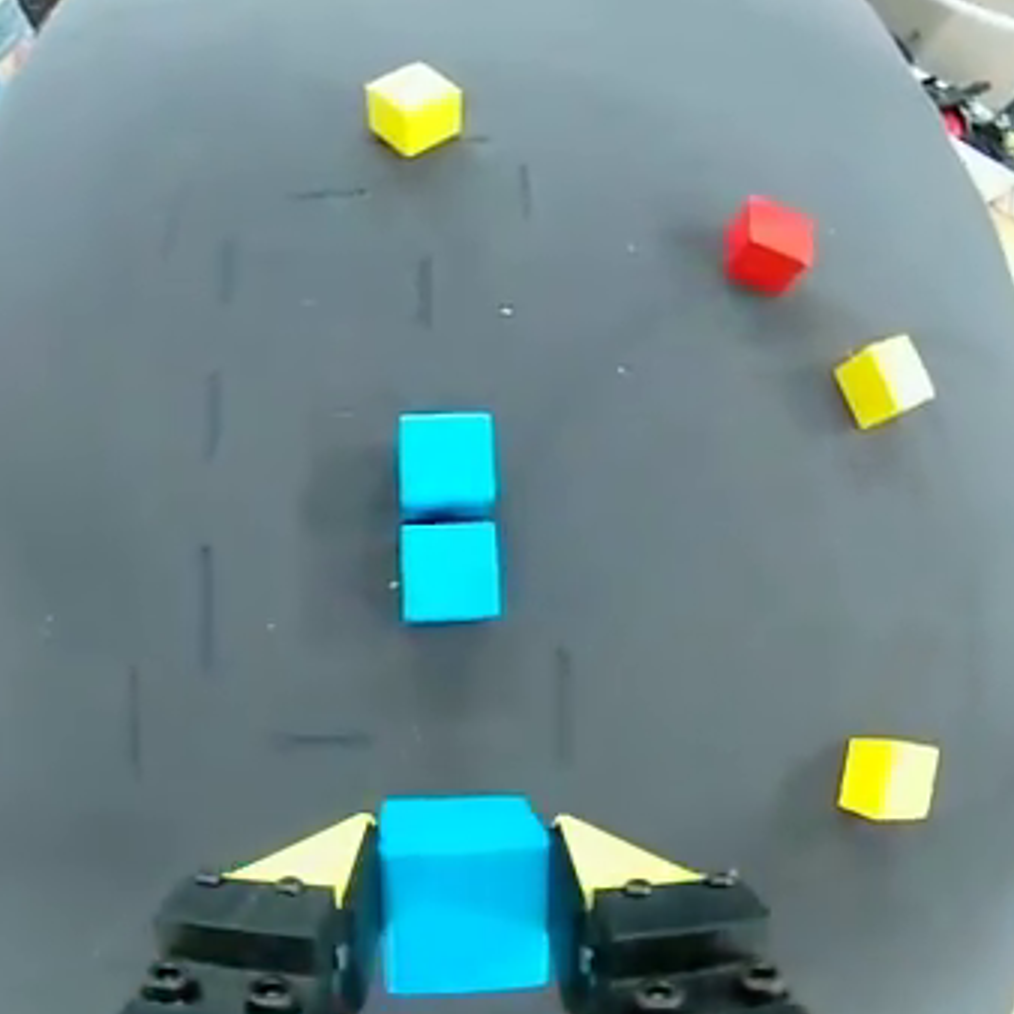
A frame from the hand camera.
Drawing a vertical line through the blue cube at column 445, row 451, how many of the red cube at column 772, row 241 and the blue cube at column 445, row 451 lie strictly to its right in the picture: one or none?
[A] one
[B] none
[A] one
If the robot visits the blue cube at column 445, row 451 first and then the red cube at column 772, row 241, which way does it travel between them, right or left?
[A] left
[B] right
[B] right
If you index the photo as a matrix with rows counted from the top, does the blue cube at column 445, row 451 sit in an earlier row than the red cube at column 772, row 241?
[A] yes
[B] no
[B] no
